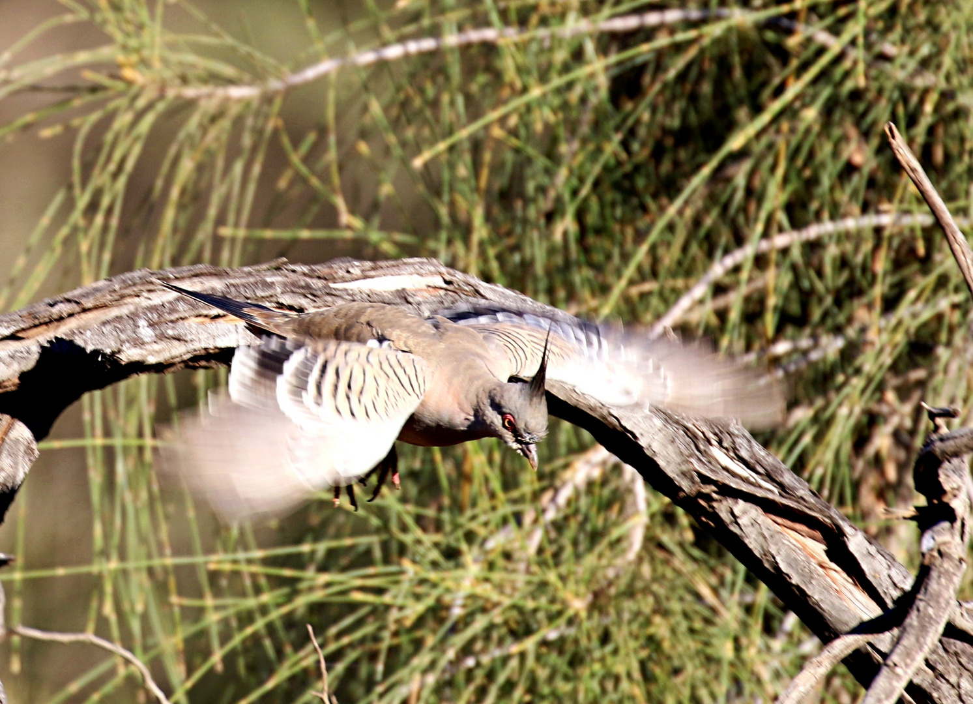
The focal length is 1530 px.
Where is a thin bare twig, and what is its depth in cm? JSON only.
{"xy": [497, 37], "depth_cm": 132.8}
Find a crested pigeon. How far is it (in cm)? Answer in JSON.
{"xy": [418, 394], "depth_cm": 96.1}
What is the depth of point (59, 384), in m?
0.944
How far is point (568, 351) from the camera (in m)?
1.008
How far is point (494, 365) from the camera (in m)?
1.030
